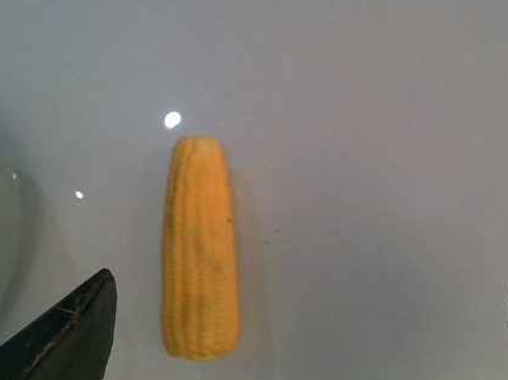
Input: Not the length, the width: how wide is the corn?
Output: 48 mm or so.
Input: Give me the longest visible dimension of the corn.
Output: I'd guess 150 mm.
